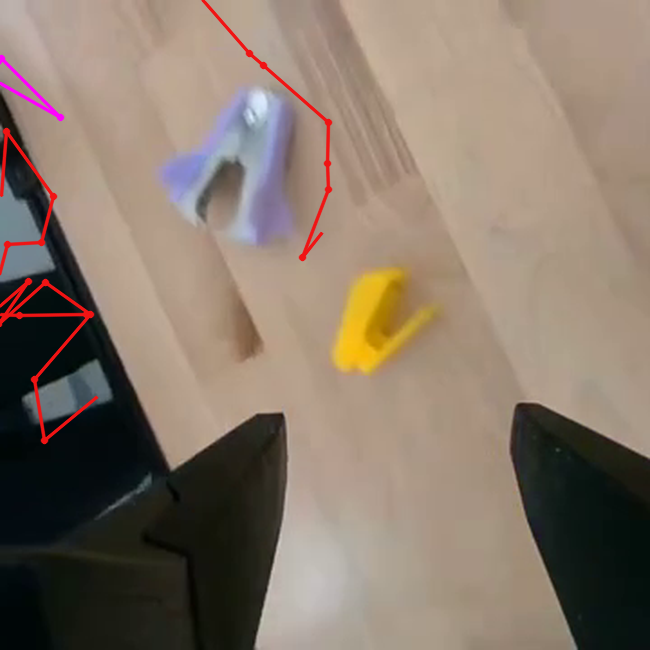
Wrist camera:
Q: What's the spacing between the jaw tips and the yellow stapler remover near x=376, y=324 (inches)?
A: 3.7 inches
